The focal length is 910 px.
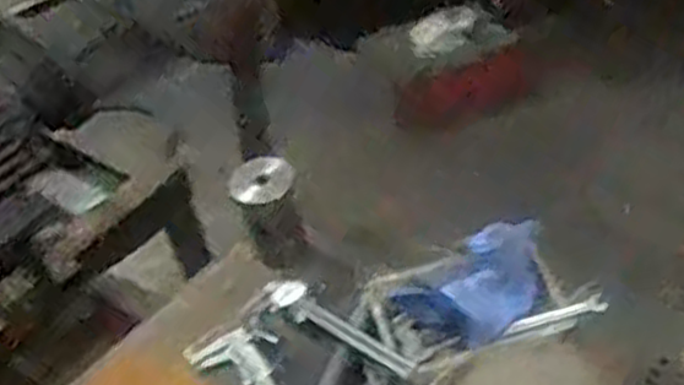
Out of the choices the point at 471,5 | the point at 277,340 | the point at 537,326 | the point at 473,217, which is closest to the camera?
the point at 537,326

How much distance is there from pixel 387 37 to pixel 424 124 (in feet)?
0.83

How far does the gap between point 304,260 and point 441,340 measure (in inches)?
7.61

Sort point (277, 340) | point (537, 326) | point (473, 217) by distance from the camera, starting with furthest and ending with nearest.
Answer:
point (473, 217) > point (277, 340) > point (537, 326)

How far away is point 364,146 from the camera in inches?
97.58

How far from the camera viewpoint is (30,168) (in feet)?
3.33

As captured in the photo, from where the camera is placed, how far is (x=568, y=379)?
65.1 cm

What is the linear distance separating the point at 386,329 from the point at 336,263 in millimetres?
162

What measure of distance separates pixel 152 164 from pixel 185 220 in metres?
0.08

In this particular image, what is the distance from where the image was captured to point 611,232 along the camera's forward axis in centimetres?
209.7

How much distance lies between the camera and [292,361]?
86.5 centimetres

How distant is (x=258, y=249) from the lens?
0.98m

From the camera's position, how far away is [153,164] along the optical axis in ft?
3.91

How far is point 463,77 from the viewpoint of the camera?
2225mm

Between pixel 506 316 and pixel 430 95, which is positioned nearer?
pixel 506 316

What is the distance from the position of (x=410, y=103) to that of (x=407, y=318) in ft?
4.94

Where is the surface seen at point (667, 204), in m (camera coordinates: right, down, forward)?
(0.750, 0.026, 2.033)

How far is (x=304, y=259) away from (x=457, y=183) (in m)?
1.48

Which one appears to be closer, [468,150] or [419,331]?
[419,331]

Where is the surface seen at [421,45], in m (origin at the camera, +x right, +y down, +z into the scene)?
(0.201, -0.371, 2.301)

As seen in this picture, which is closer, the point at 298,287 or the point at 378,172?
the point at 298,287

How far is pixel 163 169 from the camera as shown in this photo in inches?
46.94

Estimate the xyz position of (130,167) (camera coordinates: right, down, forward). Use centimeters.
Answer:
(-27.0, -3.2, 119.8)
